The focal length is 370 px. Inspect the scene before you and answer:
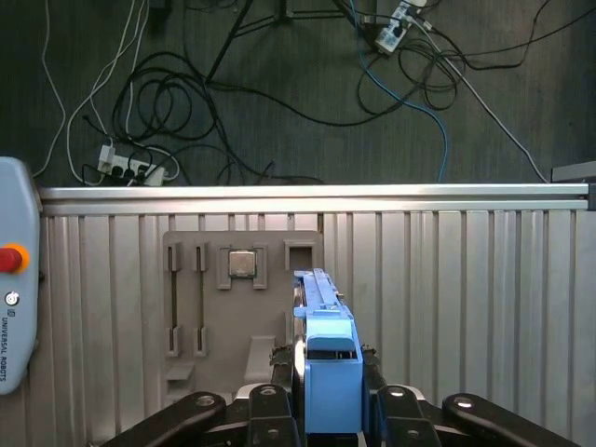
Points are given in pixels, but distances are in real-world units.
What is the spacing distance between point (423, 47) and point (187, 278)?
50.19 inches

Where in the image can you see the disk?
(317, 298)

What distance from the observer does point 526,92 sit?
1.359 m

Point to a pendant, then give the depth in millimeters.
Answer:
[14, 279], 446 millimeters

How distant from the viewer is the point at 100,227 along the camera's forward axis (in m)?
0.485

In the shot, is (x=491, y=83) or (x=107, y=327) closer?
(x=107, y=327)

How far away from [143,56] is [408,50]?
3.123 ft

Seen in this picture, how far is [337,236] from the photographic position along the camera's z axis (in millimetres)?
500

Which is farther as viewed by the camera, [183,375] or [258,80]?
[258,80]

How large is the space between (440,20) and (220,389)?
4.706 ft

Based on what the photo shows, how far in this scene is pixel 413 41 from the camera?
1.337 metres

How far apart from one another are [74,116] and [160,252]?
1.098 metres

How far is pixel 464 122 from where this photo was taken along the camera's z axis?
1355mm

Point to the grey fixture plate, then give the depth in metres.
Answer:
(243, 307), 0.488 metres

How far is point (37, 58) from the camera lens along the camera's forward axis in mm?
1292

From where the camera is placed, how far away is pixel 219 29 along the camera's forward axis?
1300mm

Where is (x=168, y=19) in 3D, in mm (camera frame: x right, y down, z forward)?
(-461, -742, 1295)

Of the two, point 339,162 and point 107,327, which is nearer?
point 107,327

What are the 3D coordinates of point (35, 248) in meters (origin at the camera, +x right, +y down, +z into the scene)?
(-0.322, 0.025, 0.448)

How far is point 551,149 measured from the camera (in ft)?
4.498
